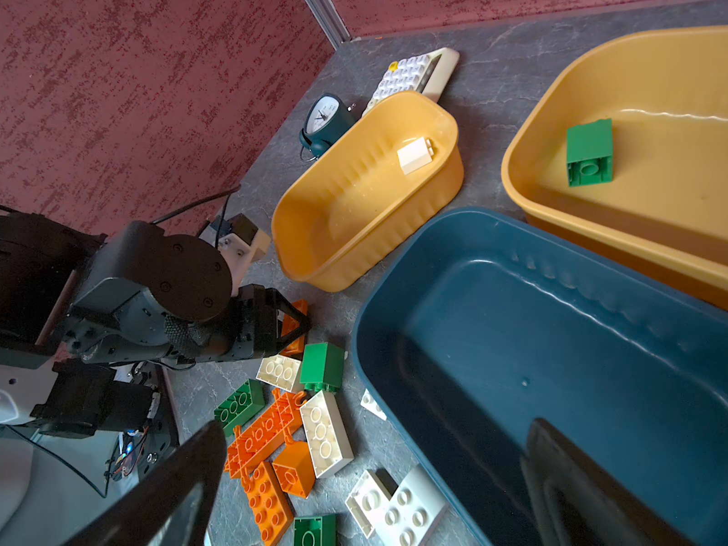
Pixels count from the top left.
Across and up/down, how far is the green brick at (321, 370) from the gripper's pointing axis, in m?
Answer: Left by 0.050m, down by 0.137m
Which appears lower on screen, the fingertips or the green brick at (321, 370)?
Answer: The fingertips
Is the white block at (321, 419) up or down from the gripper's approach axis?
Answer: Down
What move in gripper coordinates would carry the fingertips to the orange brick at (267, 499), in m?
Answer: Left by 0.102m, down by 0.236m, forward by 0.111m
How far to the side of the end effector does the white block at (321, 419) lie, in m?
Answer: Left by 0.048m
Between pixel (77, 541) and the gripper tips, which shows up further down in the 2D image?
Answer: Pixel (77, 541)
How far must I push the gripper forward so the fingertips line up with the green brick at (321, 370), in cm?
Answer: 17.1cm
